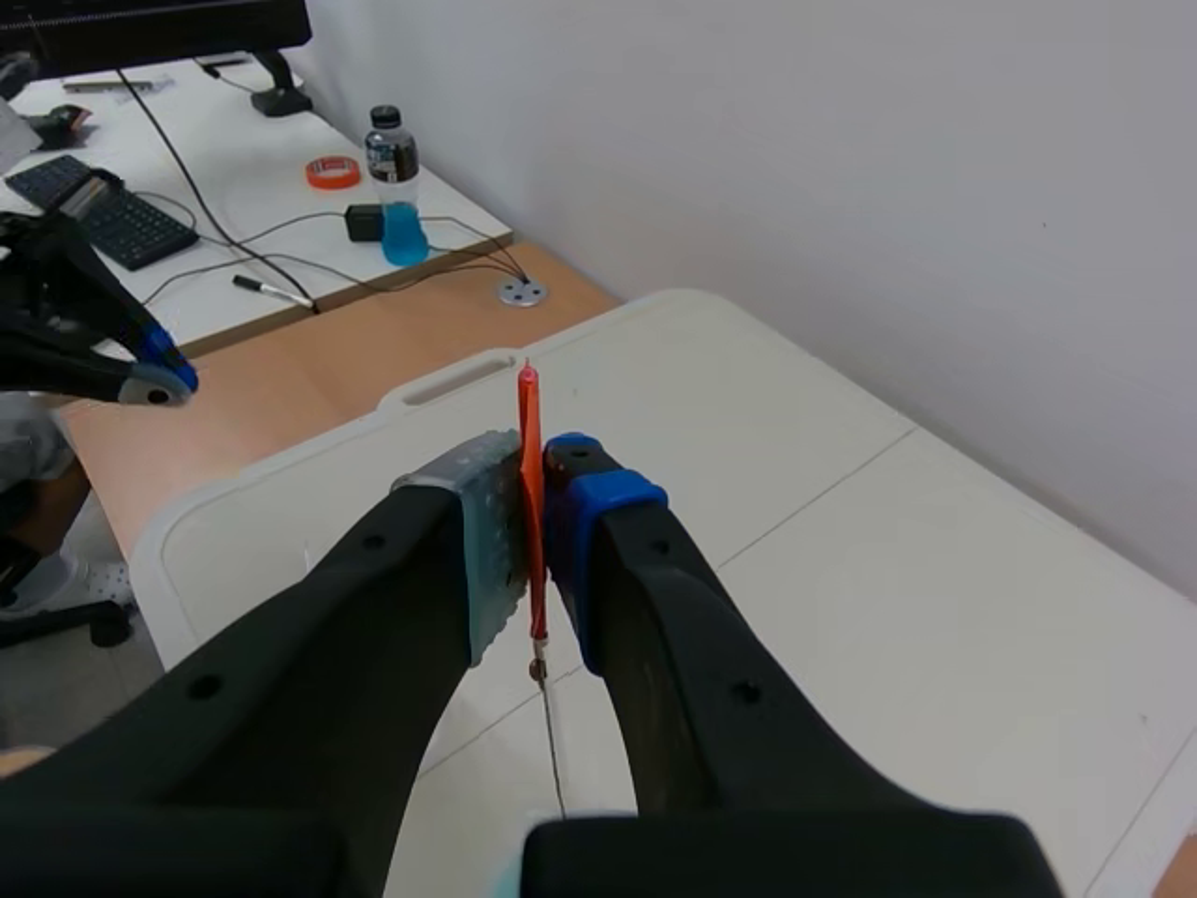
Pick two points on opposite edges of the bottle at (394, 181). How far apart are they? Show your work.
True span: about 22.5 cm
Endpoints: (385, 105), (405, 264)
Apparent span = sqrt((405 - 385)^2 + (264 - 105)^2) = 160 px
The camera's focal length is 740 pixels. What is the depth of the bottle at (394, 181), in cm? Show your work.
Depth = focal length * true span / apparent span = 740 * 22.5 / 160 = 104.1 cm
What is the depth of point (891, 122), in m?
0.630
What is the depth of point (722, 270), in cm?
87.3
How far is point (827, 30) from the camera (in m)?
0.638
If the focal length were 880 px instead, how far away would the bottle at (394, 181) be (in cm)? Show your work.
Depth = focal length * true span / apparent span = 880 * 22.5 / 160 = 123.8 cm
